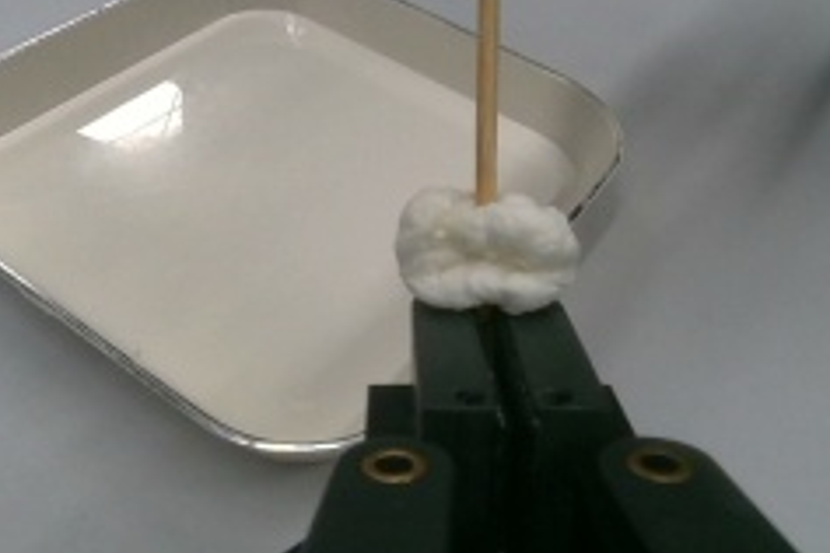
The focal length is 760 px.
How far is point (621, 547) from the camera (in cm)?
6.5
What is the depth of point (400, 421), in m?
0.087
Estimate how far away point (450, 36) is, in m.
0.238
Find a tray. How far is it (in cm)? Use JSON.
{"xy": [173, 162], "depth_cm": 21.0}
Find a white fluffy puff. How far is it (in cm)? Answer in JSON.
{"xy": [495, 253], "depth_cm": 10.3}
